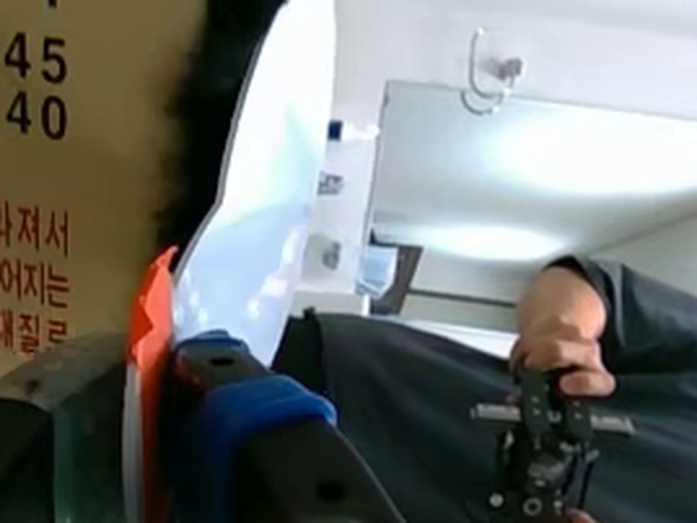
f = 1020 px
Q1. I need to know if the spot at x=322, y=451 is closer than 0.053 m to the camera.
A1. No.

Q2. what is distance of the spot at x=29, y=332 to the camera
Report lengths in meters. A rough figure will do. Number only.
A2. 0.16

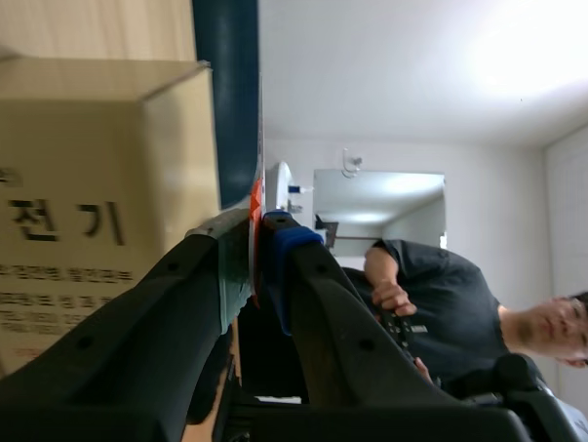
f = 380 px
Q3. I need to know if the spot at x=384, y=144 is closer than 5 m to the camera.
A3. Yes.

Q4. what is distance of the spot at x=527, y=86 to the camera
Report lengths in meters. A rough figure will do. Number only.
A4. 1.93

